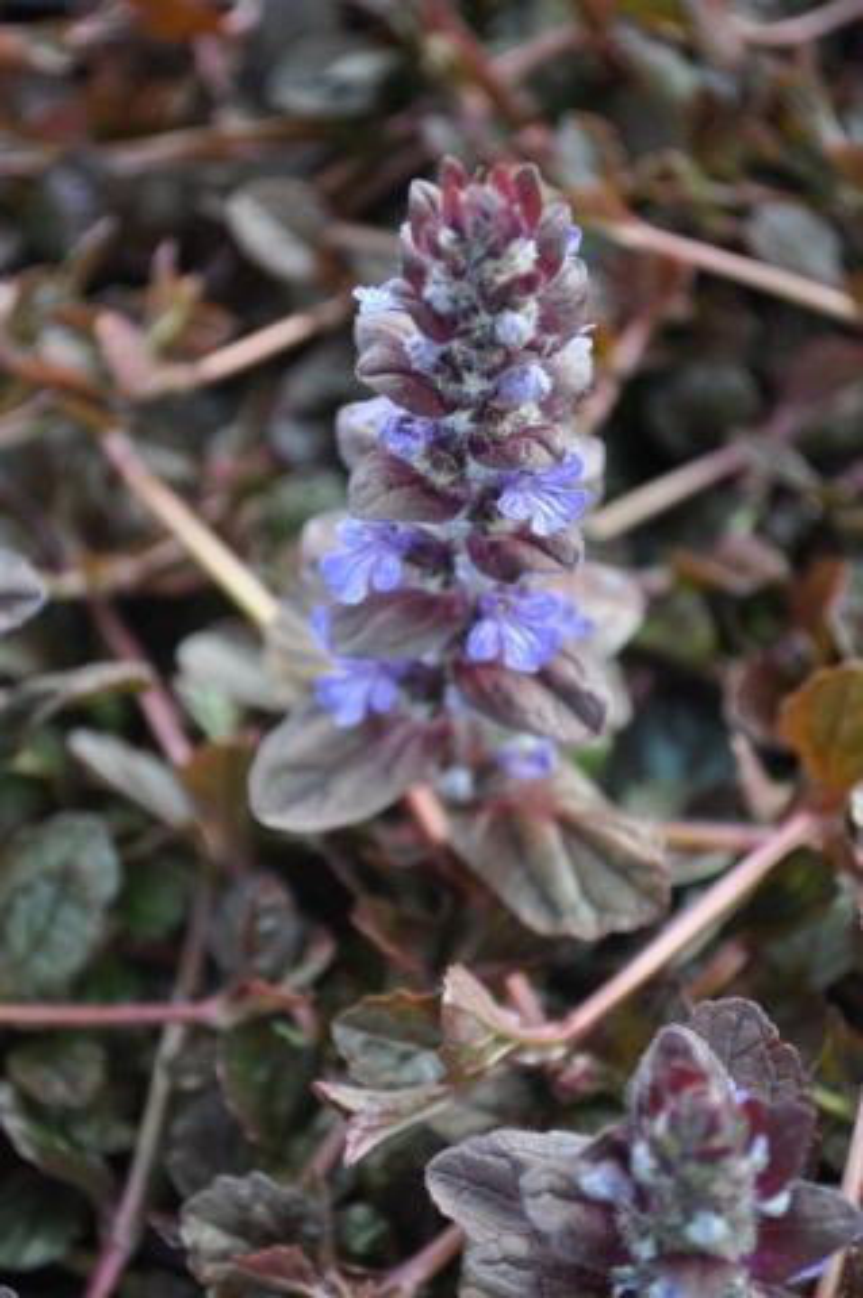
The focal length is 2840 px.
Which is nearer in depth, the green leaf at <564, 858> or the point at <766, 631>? The green leaf at <564, 858> is closest.
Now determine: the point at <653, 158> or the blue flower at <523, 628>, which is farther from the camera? The point at <653, 158>.
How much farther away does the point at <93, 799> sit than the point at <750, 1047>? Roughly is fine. About 3 inches.
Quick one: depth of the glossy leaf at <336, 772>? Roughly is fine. Roughly 13 inches from the viewpoint.
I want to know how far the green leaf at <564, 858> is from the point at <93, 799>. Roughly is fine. My estimate is 3 inches.
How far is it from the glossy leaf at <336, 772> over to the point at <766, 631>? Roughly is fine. approx 3 inches
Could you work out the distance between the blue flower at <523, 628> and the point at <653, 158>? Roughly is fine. Straight line: 5 inches.
